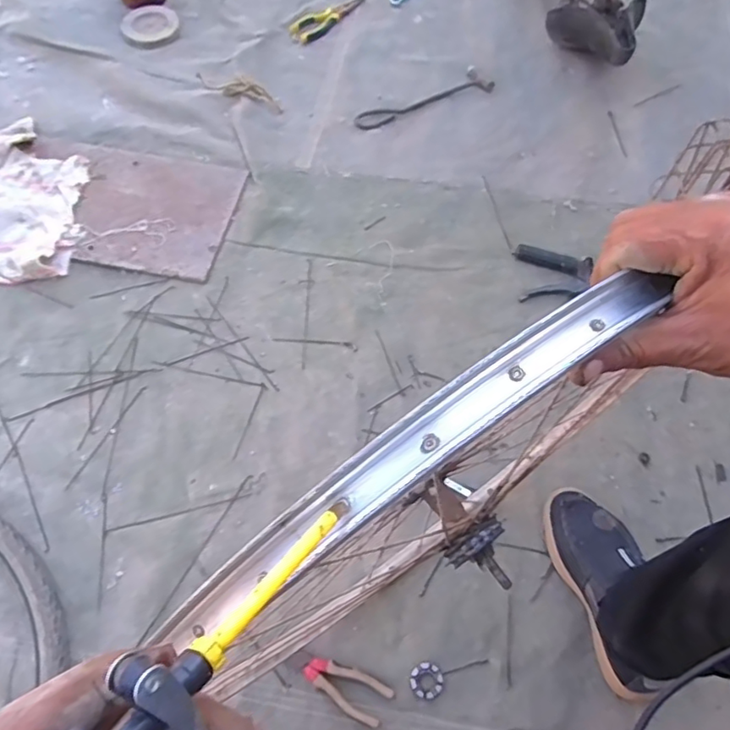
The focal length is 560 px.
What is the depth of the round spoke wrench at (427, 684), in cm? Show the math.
Edge pixels: (427, 661), (427, 701)
Actual size across the line of sight ~ 5.2 cm
Size in the image = 701 - 661 = 40 px
Distance from the camera = focal length * actual size / size in the image = 560 * 5.2 / 40 = 72.8 cm
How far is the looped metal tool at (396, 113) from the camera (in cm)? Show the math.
Edge pixels: (353, 123), (490, 80)
Actual size across the line of sight ~ 29.9 cm
Size in the image = sqrt((490 - 353)**2 + (123 - 80)**2) = 144 px
Distance from the camera = focal length * actual size / size in the image = 560 * 29.9 / 144 = 116.3 cm
